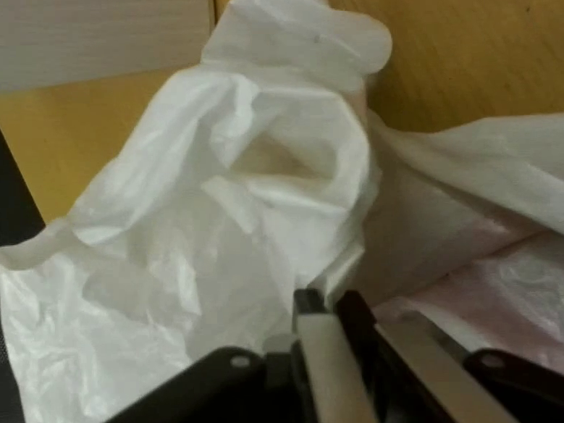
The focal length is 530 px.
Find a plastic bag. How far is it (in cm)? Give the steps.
Location: (211, 224)
Edge pixels: (26, 421), (389, 36)
Span in pixels = sqrt((389 - 26)^2 + (421 - 36)^2) = 529 px
Physical span ≈ 18.9 cm
Depth = focal length * physical span / span in pixels = 530 * 18.9 / 529 = 18.9 cm
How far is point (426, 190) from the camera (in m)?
0.171
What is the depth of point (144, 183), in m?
0.184
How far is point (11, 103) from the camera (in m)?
0.528
